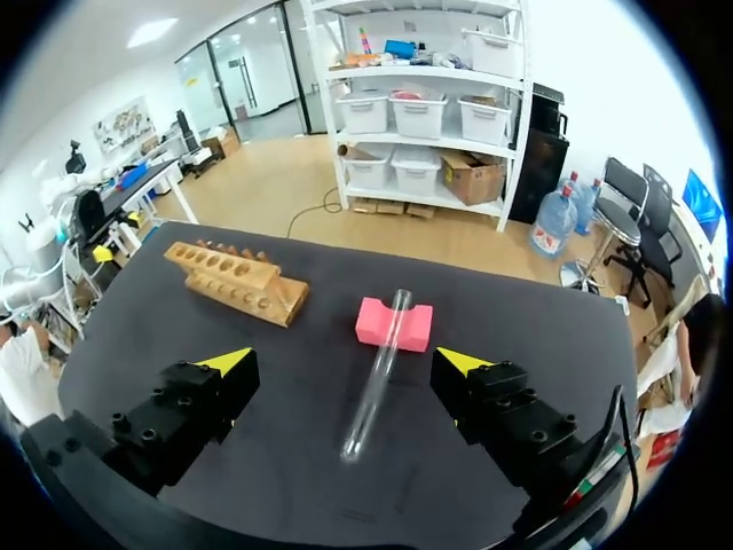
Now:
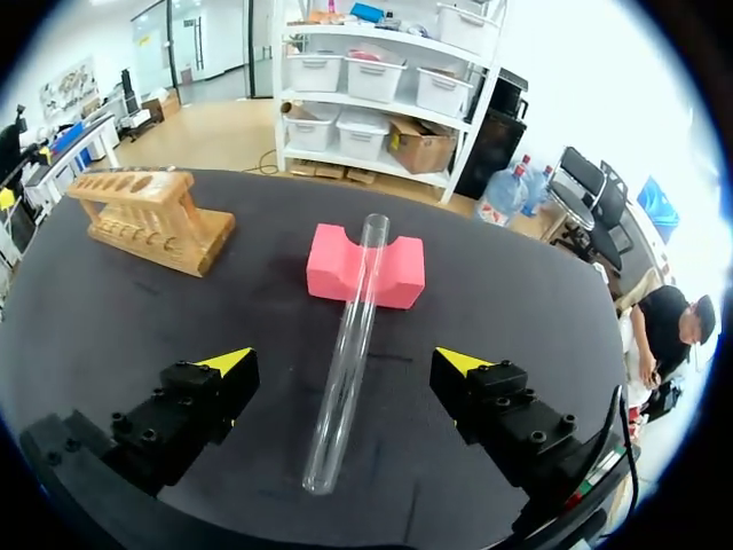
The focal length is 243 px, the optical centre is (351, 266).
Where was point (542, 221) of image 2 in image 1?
[595, 239]
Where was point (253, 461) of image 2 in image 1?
[312, 442]
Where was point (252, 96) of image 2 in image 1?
[309, 132]
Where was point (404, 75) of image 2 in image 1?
[447, 107]
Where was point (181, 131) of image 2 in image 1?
[244, 167]
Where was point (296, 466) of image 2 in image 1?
[337, 447]
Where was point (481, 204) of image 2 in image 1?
[535, 229]
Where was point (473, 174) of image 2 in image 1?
[526, 197]
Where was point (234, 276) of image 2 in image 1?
[309, 327]
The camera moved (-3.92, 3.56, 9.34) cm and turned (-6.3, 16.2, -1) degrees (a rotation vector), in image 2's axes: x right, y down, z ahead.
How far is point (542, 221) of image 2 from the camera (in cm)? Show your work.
In image 1: (595, 239)
Lens distortion: too large to triangulate
Estimated depth ~ 162.8 cm
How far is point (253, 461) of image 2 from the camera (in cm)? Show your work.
In image 1: (312, 442)
Lens distortion: too large to triangulate
Estimated depth ~ 10.8 cm
